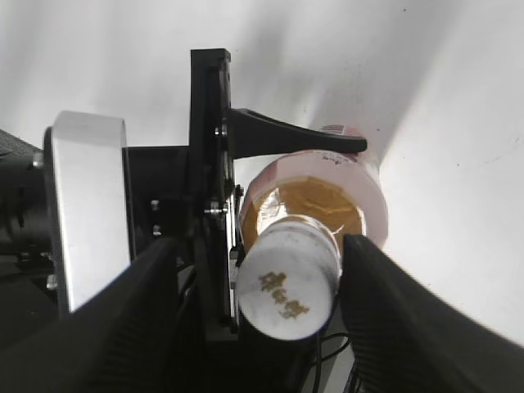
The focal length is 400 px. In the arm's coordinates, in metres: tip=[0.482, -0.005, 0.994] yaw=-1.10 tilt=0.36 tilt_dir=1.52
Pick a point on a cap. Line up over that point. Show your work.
Cap: pixel (288, 290)
Where the gripper would land: (260, 265)
Gap right in the picture ≈ 0.010 m
Gap up in the picture ≈ -0.004 m
Picture right, in the arm's axes = (cos(yaw), sin(yaw)) = (cos(-1.10), sin(-1.10)) = (0.454, -0.891)
Picture up, in the arm's axes = (-sin(yaw), cos(yaw)) = (0.891, 0.454)
Move = gap right × picture right + gap up × picture up = 0.010 × (0.454, -0.891) + (-0.004) × (0.891, 0.454) = (0.001, -0.011) m
New position = tip + move = (0.482, -0.005) + (0.001, -0.011) = (0.483, -0.016) m
Distance to move = √(0.001² + (-0.011)²) = 0.011 m
Lined up to begin with (within 0.02 m)? 0.011 < 0.02, so yes
